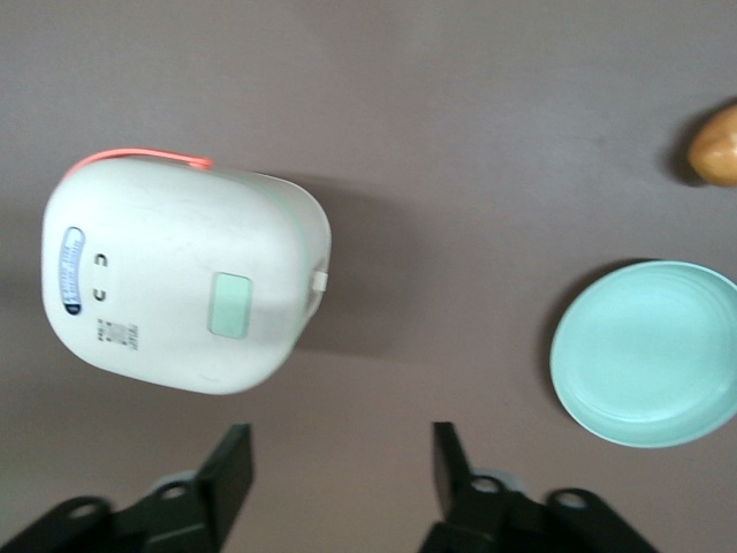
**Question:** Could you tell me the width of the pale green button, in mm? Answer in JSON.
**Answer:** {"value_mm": 25}

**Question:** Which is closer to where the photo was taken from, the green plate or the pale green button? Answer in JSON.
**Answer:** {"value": "pale green button"}

